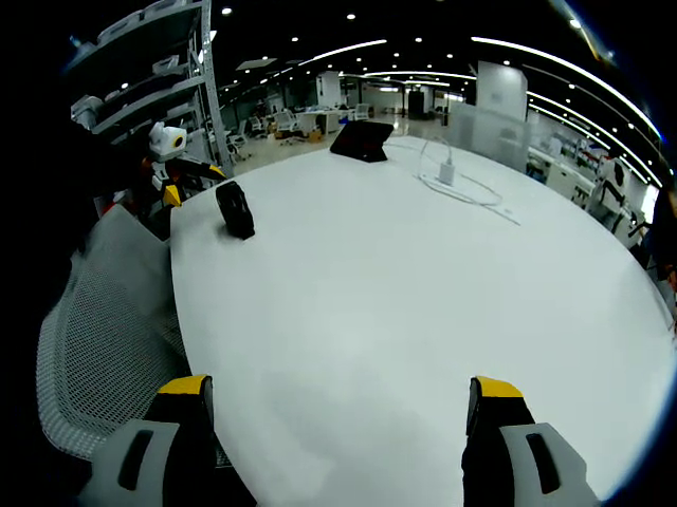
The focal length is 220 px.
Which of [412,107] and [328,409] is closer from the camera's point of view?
[328,409]

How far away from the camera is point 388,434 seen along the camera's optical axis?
139 millimetres

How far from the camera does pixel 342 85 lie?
177.79 inches

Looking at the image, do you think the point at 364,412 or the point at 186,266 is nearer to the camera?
the point at 364,412

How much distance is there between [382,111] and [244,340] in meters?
6.345

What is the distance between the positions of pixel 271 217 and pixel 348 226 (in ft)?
0.475

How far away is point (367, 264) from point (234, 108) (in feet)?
20.875

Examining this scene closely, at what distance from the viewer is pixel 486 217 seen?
0.347 meters

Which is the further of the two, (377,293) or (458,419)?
(377,293)

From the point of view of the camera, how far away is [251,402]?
0.162 meters

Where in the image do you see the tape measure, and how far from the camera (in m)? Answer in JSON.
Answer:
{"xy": [235, 208], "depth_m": 0.343}

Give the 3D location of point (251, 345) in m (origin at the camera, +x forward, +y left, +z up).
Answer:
(0.205, 0.091, -0.079)

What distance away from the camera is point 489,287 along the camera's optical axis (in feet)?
0.768

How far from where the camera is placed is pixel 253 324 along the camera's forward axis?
22.3 cm

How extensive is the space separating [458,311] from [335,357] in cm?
13.9

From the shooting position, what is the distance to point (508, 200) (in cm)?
40.0

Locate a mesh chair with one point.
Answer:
(102, 338)

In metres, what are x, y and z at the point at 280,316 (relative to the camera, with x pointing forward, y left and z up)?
(0.229, 0.065, -0.052)

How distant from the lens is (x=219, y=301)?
24.9cm
